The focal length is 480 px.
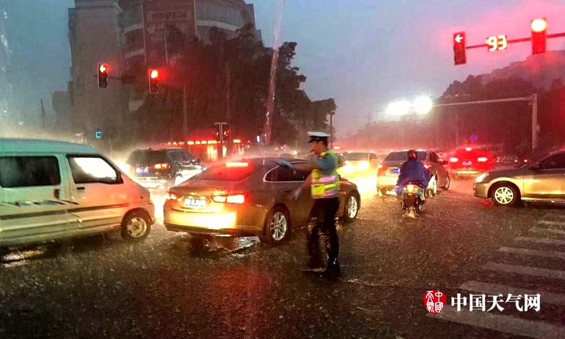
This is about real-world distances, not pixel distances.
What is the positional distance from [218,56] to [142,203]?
29288 millimetres

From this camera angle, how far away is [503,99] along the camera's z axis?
2811 centimetres

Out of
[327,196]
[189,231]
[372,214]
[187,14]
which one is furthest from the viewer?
[187,14]

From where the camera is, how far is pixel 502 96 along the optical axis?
53938 mm

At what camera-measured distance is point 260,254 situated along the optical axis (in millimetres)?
7492

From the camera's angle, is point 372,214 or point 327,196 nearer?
point 327,196

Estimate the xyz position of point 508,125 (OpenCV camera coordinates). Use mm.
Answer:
(25152, -4930, 53719)

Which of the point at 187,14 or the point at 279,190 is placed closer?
the point at 279,190

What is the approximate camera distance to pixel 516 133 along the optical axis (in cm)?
5266

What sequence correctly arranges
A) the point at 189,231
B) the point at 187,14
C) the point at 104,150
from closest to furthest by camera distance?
1. the point at 189,231
2. the point at 104,150
3. the point at 187,14

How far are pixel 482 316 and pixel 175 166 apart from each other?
1374 cm

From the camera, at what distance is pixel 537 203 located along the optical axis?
13008 millimetres

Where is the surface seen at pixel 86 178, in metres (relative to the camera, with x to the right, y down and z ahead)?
(-3.28, 0.15, 8.08)

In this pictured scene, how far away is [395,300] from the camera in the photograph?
17.3 feet

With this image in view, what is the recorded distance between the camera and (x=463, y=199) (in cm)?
1448

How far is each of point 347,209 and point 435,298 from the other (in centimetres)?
497

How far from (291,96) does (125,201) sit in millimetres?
30179

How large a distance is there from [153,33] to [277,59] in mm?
28659

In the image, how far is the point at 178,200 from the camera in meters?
7.86

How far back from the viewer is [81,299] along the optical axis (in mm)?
5410

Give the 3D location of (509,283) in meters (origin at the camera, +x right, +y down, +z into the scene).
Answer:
(2.72, 1.37, 5.80)

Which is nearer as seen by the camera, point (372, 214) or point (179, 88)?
point (372, 214)

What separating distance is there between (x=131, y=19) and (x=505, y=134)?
4871 cm
